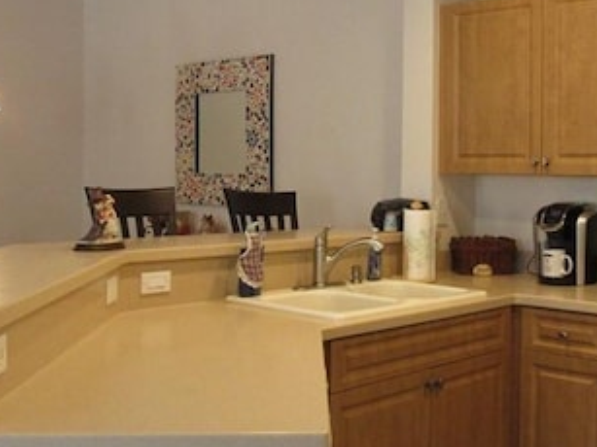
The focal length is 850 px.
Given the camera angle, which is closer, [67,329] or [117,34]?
[67,329]

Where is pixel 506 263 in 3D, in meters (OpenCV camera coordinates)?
(0.93, 0.18, 3.76)

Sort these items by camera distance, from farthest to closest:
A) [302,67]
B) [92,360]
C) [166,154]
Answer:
1. [166,154]
2. [302,67]
3. [92,360]

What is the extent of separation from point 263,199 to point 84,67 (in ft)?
9.25

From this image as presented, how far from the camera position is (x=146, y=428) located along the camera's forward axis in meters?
1.54

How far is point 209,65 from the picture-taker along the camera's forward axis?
512 centimetres

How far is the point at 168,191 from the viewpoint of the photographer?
12.9ft

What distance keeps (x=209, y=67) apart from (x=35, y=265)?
309 cm

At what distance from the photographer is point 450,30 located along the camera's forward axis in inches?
148

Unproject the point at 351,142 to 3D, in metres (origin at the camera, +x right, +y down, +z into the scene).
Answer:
(0.27, -0.42, 4.38)

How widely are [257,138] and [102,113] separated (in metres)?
1.65

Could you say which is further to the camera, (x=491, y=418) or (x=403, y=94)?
(x=403, y=94)

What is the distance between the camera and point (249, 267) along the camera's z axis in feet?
9.59

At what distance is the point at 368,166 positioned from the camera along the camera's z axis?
431cm

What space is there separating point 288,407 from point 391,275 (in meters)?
1.94

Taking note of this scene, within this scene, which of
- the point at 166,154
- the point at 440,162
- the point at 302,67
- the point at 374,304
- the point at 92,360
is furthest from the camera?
the point at 166,154

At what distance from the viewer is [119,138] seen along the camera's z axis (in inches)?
233

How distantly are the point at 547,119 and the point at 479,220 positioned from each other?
2.48ft

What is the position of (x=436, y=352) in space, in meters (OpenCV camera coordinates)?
(0.47, 0.43, 2.85)

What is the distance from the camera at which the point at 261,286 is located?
299 cm

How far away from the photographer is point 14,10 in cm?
574

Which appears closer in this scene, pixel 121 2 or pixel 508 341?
pixel 508 341

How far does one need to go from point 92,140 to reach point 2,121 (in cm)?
61
